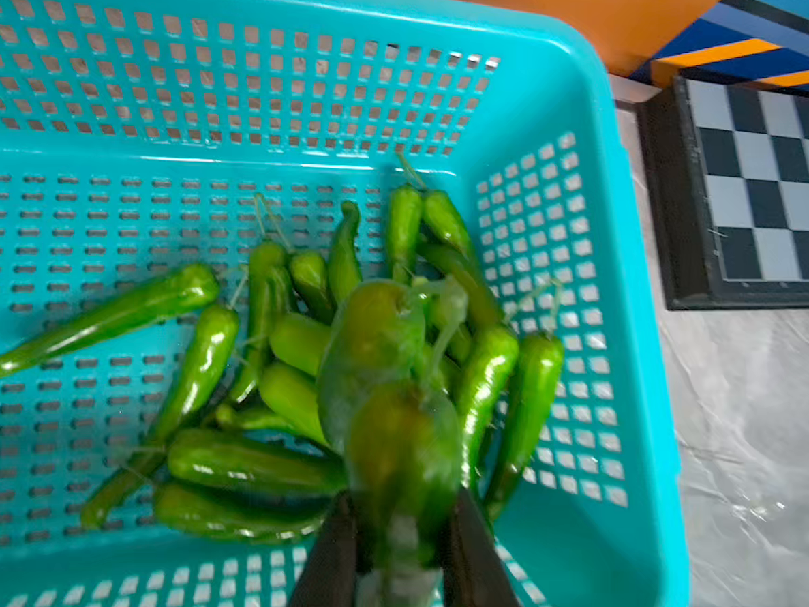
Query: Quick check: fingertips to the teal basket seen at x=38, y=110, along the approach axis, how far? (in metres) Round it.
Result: Approximately 0.16 metres
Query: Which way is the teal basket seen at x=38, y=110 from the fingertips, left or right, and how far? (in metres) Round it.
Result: 0.18 metres left
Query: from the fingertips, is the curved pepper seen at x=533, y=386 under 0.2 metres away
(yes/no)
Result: Yes
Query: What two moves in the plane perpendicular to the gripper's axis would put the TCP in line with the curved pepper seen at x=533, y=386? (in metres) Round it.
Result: 0.06 metres right / 0.06 metres down
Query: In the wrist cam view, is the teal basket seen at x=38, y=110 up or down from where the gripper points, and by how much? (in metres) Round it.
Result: 0.05 metres up
